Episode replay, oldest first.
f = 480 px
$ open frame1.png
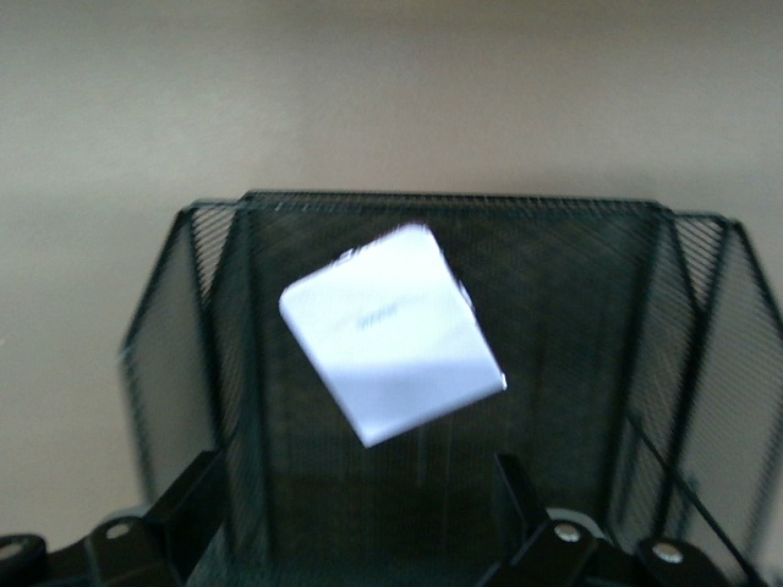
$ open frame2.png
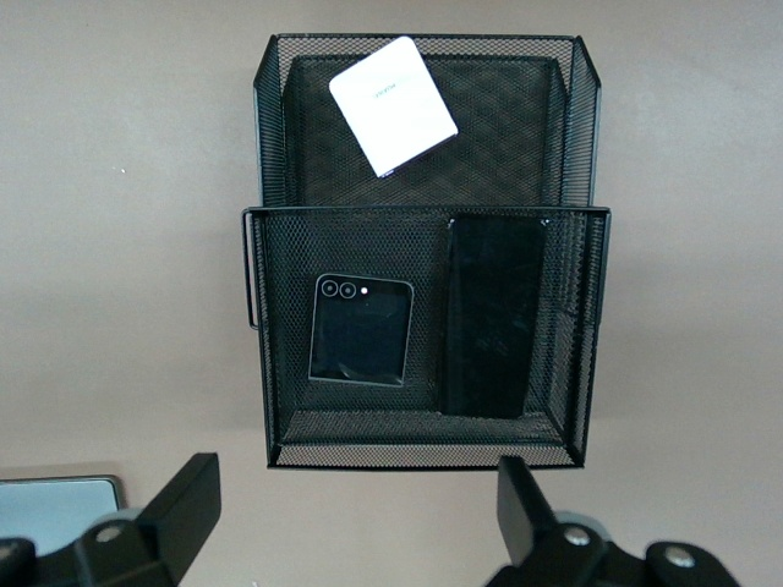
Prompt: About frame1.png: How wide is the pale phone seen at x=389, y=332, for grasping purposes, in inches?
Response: ~3.0 in

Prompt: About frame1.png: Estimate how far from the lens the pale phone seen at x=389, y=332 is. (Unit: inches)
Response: ~8.2 in

